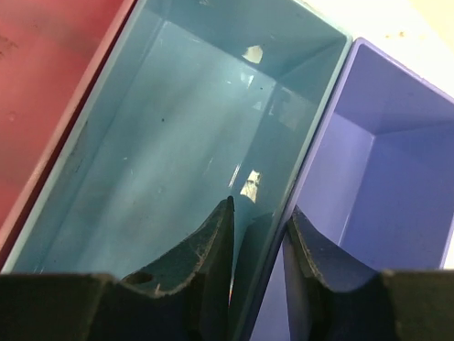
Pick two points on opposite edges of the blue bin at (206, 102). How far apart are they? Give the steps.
Actual size ≈ 7.6 cm
Edge pixels: (89, 98), (295, 177)
Size in the image = sqrt((295 - 89)^2 + (177 - 98)^2) = 221 px
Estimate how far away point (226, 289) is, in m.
0.097
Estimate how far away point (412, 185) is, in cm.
19.4
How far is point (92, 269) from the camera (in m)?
0.161
